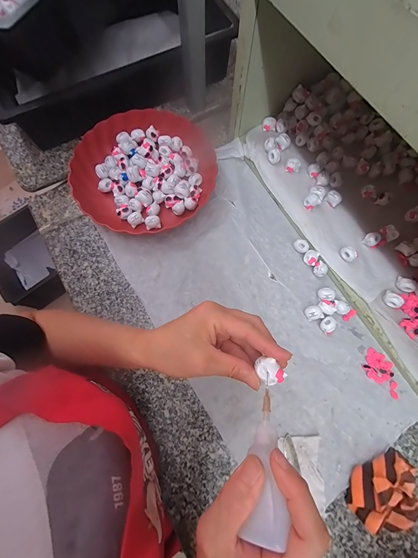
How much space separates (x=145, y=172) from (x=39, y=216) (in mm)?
210

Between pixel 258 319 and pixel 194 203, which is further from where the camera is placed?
pixel 194 203

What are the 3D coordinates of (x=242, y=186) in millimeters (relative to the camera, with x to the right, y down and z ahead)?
(64, -176, 469)

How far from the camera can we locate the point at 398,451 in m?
0.34

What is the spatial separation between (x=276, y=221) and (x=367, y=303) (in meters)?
0.20

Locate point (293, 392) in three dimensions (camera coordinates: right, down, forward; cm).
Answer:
(12.7, 17.0, 37.0)

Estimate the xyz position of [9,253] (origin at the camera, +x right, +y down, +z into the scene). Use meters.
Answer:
(-0.974, -0.124, 1.204)

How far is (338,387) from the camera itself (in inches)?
14.59

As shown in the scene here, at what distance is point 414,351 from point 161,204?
1.534 ft

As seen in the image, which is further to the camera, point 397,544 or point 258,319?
point 397,544

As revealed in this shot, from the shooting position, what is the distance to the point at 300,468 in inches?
13.43

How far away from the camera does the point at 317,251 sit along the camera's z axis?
415mm

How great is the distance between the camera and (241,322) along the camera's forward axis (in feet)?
0.70

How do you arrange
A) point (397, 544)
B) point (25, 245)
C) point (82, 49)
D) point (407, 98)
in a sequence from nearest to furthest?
point (407, 98)
point (397, 544)
point (82, 49)
point (25, 245)

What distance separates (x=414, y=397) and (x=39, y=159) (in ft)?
2.50

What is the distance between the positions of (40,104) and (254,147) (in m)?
0.36

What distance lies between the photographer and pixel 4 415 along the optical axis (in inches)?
6.42

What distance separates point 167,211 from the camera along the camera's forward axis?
0.45m

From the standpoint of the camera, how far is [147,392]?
0.37 metres

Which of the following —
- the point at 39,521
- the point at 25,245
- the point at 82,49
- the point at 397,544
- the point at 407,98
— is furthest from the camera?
the point at 25,245

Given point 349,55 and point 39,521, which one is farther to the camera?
point 349,55

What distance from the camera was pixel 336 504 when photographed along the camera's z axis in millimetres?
334

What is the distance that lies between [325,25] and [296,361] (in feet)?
1.29
